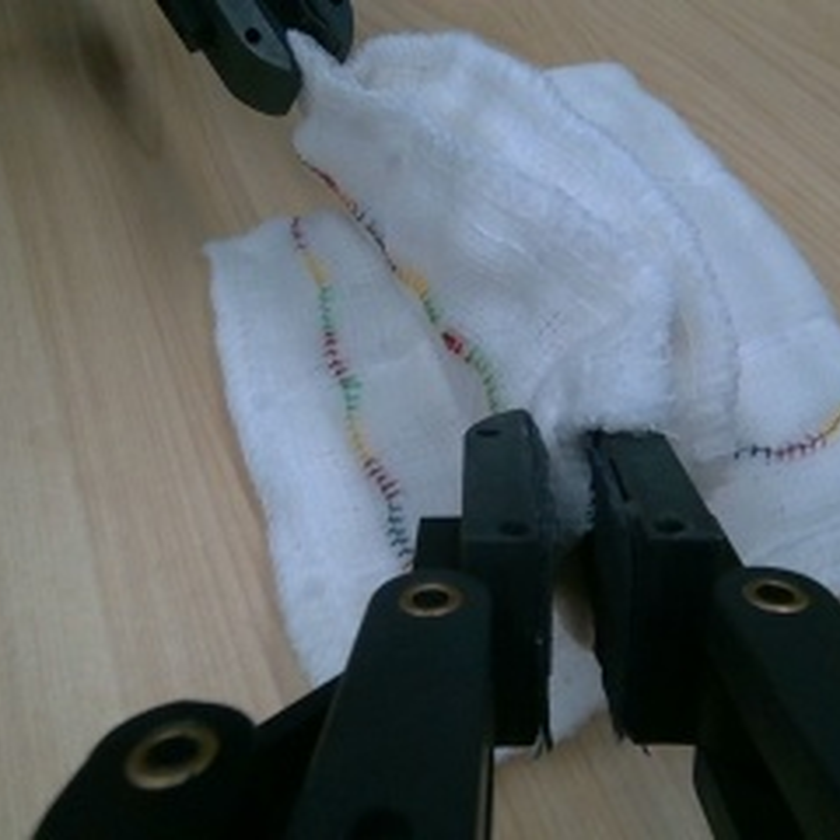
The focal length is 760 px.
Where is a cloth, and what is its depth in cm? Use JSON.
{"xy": [544, 271], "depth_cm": 12.1}
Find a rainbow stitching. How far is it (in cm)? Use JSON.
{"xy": [397, 523], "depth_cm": 16.2}
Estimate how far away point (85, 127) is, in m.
0.243
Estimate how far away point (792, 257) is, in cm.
17.3
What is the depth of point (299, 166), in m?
0.233
